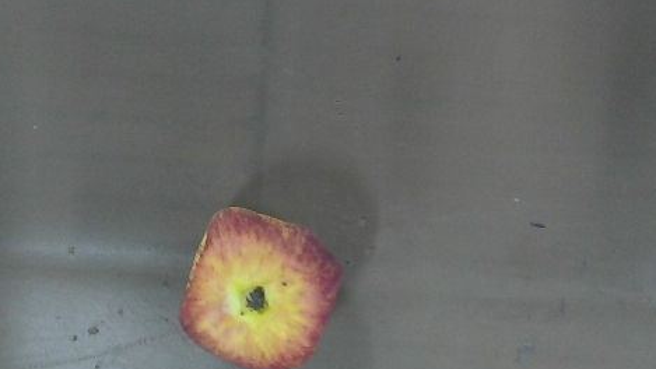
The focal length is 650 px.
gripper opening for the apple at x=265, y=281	56 millimetres
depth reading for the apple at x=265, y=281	247 millimetres
